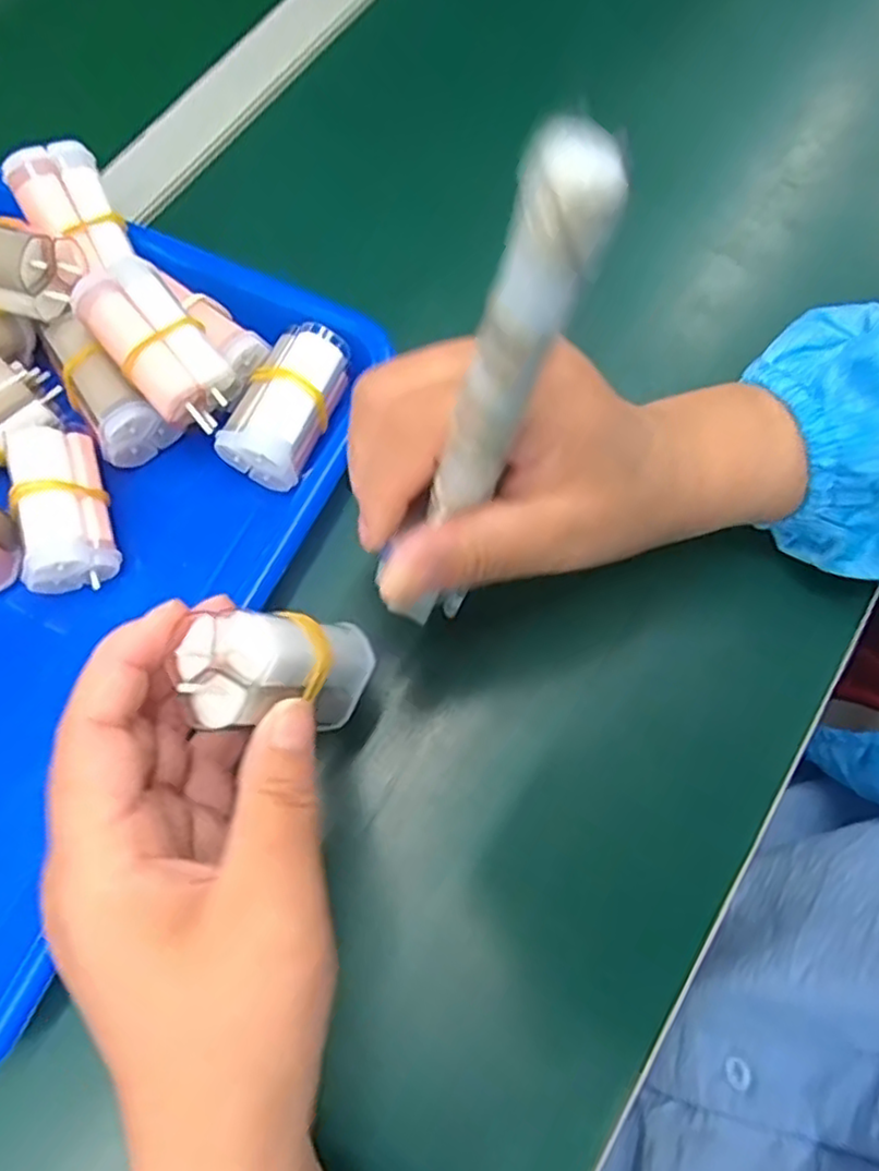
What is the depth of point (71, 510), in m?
0.290
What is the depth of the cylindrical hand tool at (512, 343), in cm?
19.6
